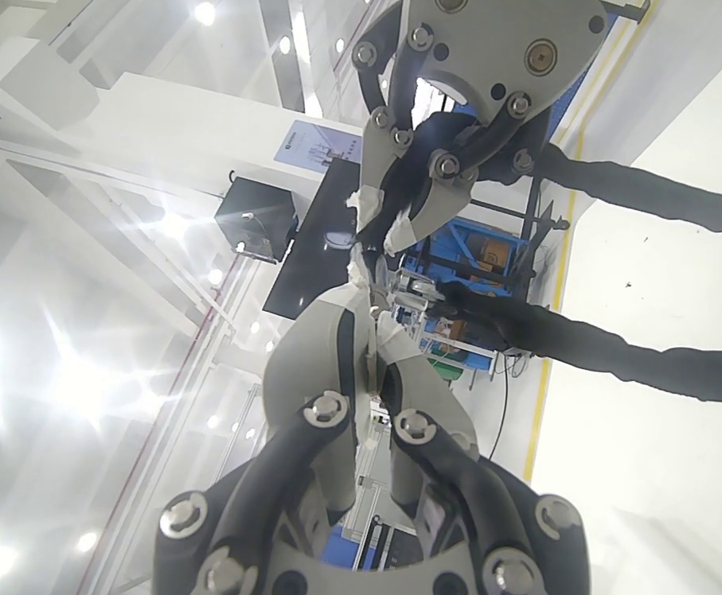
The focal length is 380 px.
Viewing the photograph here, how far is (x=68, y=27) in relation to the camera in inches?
169.39

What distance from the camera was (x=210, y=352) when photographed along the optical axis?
5618 mm

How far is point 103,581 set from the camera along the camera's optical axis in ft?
15.532

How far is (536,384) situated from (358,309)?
263.5cm

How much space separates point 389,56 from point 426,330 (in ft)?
11.795

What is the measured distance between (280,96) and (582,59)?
21.495 ft

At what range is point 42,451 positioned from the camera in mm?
4258

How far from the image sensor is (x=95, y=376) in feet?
15.926

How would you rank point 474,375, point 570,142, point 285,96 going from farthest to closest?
point 285,96 → point 474,375 → point 570,142

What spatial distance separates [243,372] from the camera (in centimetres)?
582.7

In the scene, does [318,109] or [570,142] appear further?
[318,109]

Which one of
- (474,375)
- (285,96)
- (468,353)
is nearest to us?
(468,353)

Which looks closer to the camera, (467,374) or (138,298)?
(467,374)

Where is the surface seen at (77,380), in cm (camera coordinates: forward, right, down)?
(463.2, -351.6, 102.3)

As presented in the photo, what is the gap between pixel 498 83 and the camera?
142 millimetres

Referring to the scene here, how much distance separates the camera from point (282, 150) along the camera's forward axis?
13.005 feet

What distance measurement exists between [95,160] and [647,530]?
5827 mm

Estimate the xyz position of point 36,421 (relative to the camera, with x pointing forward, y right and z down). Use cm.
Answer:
(419.0, -372.4, 141.3)

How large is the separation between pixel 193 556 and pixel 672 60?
277.5 centimetres

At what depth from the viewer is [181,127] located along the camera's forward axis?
4.282 m

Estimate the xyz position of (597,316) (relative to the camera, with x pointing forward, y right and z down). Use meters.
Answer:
(0.604, 0.387, 0.030)

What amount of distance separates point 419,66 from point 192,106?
16.631ft
